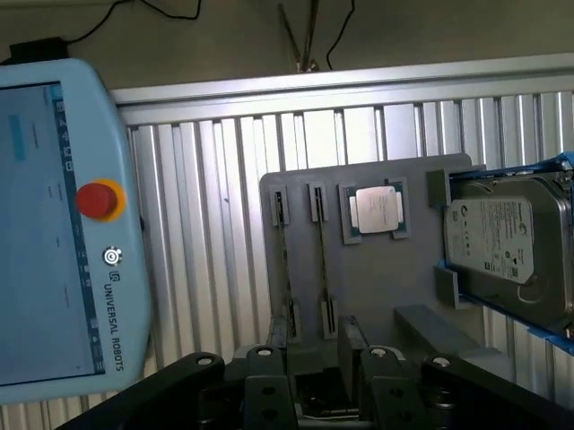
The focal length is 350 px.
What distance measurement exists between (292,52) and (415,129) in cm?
93.5

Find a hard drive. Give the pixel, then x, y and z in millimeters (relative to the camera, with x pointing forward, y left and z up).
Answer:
(508,237), at (248, -157, -13)

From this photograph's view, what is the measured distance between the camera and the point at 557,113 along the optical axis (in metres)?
0.354

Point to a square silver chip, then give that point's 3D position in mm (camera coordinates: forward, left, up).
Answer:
(376, 211), at (330, -84, 7)

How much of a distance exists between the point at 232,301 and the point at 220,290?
0.017m

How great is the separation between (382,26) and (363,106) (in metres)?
0.972

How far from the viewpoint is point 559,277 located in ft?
0.679

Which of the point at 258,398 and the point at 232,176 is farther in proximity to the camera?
the point at 232,176

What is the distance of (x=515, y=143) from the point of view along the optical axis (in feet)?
1.159

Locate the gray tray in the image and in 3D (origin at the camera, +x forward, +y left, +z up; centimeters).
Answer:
(378, 296), at (34.7, -9.0, -7.6)

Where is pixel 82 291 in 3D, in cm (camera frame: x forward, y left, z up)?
(31.4, 18.2, -6.5)

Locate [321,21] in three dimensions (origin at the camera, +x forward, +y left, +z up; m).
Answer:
(1.140, -0.114, 0.642)

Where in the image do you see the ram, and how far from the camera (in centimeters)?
[324, 260], 34.0 centimeters

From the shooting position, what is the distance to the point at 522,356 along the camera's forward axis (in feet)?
1.192

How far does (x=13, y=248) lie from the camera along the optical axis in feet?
1.022

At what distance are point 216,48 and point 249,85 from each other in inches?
37.11

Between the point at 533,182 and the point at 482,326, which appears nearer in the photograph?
the point at 533,182

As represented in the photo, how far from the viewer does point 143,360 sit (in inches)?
12.65

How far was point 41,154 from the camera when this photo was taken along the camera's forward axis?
30.5cm

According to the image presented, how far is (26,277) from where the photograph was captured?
31.3cm

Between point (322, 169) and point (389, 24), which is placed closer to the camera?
point (322, 169)
